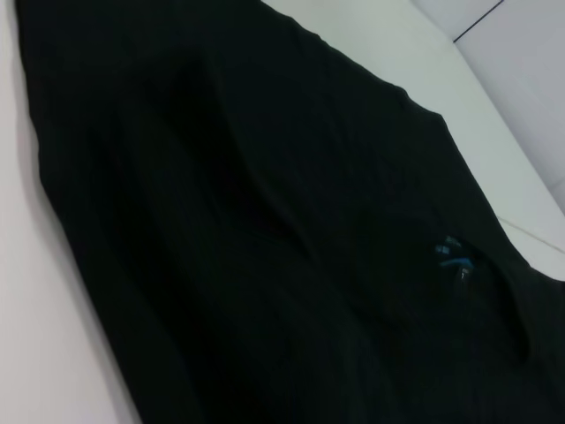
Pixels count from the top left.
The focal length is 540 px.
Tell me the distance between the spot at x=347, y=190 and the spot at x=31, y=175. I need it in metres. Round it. About 0.22 metres
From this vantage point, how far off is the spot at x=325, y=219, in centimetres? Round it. About 33 centimetres
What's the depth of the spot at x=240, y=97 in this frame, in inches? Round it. About 14 inches
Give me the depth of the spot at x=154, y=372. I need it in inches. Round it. About 7 inches
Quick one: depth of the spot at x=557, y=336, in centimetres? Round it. About 47 centimetres
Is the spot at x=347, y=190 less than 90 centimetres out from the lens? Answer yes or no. Yes
